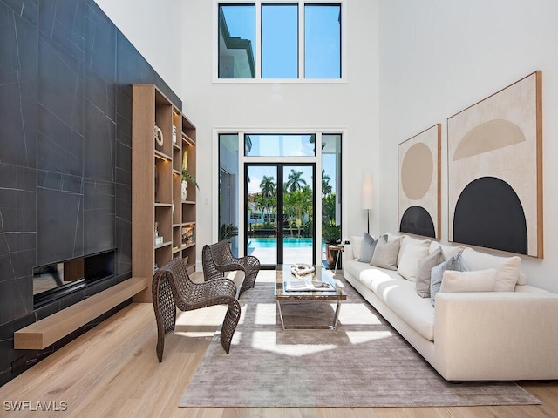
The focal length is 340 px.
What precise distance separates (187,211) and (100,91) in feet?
10.2

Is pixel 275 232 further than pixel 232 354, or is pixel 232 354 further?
pixel 275 232

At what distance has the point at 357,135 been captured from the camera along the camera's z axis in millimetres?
6504

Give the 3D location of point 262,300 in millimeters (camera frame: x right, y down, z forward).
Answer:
(-203, 1146, 4234)

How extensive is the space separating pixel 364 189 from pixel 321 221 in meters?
1.05

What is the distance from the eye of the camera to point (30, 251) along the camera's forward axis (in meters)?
2.40

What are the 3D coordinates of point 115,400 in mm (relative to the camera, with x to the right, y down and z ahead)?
(-989, 1157, 2035)

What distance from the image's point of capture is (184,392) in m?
2.12

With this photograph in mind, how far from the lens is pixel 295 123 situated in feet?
21.2

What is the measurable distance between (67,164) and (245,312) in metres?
2.26

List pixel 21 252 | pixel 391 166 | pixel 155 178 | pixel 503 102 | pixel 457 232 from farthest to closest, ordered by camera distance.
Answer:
1. pixel 391 166
2. pixel 155 178
3. pixel 457 232
4. pixel 503 102
5. pixel 21 252

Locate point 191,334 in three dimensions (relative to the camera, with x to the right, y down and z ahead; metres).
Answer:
(-0.81, 1.17, 3.12)

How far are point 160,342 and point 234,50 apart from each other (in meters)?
5.79

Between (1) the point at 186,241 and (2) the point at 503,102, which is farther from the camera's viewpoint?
(1) the point at 186,241

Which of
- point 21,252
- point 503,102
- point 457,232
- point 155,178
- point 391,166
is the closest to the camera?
point 21,252

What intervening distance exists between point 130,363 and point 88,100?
2.40 metres

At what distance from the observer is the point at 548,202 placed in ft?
8.19

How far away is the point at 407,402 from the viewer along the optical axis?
2.01 metres

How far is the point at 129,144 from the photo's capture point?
4074mm

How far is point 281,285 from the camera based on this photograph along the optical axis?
3.60 metres

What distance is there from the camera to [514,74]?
2855mm

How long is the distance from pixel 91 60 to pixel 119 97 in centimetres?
60
